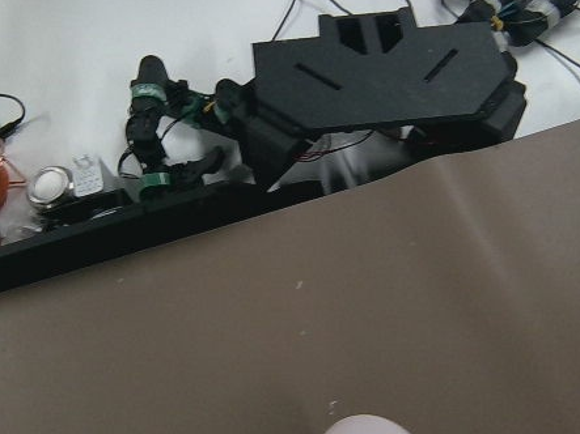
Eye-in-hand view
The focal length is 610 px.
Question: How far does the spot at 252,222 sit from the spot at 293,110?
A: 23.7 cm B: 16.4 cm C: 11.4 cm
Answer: C: 11.4 cm

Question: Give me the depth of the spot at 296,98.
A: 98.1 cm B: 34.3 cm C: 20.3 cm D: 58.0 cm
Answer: D: 58.0 cm

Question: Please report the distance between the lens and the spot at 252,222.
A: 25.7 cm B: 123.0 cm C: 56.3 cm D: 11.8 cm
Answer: C: 56.3 cm

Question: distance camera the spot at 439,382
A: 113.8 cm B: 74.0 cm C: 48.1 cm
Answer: C: 48.1 cm

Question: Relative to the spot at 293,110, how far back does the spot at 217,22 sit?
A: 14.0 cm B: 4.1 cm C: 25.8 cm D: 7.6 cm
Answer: C: 25.8 cm

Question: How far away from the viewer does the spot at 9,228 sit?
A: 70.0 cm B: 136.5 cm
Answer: A: 70.0 cm

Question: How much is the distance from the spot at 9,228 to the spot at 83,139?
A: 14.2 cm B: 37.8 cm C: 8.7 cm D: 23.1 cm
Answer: A: 14.2 cm

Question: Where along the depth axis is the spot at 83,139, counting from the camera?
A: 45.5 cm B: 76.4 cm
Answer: B: 76.4 cm

